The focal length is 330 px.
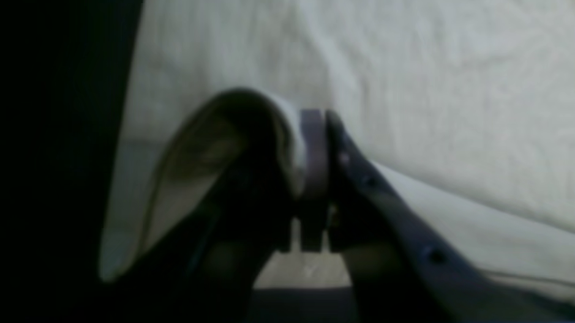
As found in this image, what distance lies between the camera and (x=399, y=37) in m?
0.23

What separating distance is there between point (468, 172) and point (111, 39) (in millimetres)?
256

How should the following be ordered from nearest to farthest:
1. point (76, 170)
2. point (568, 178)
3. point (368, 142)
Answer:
point (76, 170) < point (368, 142) < point (568, 178)

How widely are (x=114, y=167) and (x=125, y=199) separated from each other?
0.049 feet

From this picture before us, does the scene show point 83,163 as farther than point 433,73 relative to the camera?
No

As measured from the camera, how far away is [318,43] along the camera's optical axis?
19.8 cm

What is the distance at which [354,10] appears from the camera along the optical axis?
8.35 inches

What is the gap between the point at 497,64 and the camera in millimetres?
283

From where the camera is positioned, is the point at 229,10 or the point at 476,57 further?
the point at 476,57

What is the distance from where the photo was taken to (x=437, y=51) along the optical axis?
0.25 m

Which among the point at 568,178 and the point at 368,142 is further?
the point at 568,178

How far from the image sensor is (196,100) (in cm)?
16.4

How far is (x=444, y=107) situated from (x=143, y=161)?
0.702ft

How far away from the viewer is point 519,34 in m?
0.30

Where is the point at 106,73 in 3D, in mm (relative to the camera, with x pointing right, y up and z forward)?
(-78, 39, 147)

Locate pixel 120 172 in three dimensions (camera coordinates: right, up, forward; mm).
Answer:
(-72, -4, 149)

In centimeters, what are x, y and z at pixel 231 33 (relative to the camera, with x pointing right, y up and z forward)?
(-2.9, 6.7, 17.3)

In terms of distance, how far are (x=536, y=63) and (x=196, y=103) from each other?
0.34 metres

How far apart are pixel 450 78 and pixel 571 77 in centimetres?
20.8

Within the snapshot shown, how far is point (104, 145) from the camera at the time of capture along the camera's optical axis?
14.6cm

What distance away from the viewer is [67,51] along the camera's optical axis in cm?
14.1

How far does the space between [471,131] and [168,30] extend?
0.23 meters

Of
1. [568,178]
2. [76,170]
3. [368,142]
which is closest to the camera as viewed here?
[76,170]
